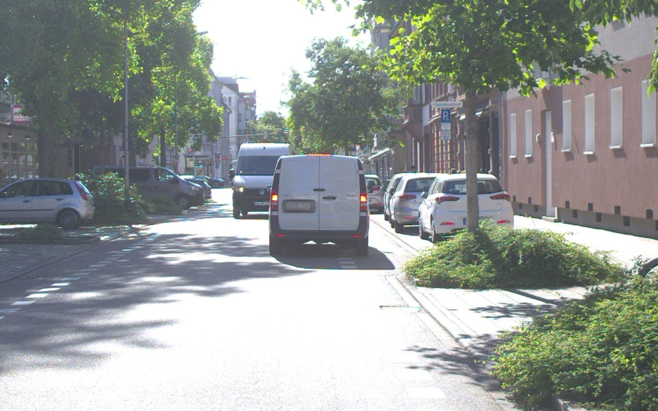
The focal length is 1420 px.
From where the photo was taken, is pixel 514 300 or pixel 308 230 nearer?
pixel 514 300

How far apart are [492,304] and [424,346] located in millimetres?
4030

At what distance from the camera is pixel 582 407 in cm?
904

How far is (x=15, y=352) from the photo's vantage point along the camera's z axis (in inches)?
505

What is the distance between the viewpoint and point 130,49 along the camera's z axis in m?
40.6

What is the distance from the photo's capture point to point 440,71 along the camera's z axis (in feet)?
67.2

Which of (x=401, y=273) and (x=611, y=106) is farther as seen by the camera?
(x=611, y=106)

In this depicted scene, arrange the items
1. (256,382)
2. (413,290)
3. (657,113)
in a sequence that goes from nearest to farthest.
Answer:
(256,382) → (413,290) → (657,113)

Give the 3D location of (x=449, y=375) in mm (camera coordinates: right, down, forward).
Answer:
(957, 1334, 11277)

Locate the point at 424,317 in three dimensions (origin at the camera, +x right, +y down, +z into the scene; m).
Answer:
(1.07, 1.24, 15.87)

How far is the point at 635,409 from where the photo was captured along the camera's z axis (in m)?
8.84

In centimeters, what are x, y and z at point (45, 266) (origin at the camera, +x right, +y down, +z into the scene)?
(-499, 106, 2501)

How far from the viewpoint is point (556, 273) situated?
1927 cm

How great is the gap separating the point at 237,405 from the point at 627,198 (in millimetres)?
23445

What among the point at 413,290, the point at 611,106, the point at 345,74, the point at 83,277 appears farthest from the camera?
the point at 345,74

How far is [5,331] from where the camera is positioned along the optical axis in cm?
1473

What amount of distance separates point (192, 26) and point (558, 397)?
60523 mm

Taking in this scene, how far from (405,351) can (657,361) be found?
3.91 m

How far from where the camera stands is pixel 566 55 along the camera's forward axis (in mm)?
19127

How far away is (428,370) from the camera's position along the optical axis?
1158cm

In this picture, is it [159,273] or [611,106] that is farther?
[611,106]

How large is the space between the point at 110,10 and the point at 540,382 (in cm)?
3197

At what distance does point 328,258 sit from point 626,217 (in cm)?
945
